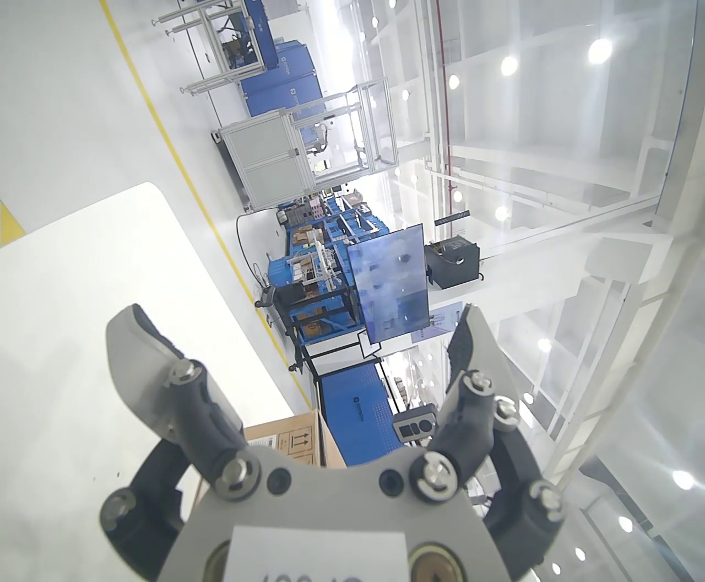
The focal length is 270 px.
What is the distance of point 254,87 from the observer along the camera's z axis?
3.897 meters

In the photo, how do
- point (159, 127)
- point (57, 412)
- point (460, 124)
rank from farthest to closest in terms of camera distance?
1. point (460, 124)
2. point (159, 127)
3. point (57, 412)

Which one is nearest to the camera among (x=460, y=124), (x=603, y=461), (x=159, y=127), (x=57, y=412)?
(x=57, y=412)

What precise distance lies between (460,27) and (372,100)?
2.513 m

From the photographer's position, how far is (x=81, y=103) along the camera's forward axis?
110.6cm

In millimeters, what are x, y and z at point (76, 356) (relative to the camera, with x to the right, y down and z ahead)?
(-233, 54, 221)

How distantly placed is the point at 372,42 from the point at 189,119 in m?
4.070

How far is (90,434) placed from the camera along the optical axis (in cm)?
21.2

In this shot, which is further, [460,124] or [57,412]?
[460,124]

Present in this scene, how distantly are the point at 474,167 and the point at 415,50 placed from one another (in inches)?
90.38

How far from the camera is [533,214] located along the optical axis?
4.316 metres

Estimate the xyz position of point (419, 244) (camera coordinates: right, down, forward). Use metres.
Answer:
(0.878, -0.542, 2.783)

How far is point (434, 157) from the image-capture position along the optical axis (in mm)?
5227

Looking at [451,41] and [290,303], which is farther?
[451,41]

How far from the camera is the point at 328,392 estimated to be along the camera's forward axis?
4052mm

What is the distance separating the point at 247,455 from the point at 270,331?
292.6 cm

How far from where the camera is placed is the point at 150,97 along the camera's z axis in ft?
5.693

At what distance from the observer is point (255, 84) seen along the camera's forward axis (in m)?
3.876

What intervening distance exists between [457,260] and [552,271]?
5.304 feet

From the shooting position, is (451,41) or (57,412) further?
(451,41)

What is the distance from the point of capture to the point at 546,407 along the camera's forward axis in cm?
432.3

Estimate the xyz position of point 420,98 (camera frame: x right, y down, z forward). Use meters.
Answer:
(1.588, -3.745, 4.852)

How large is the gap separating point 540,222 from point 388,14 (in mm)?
4387
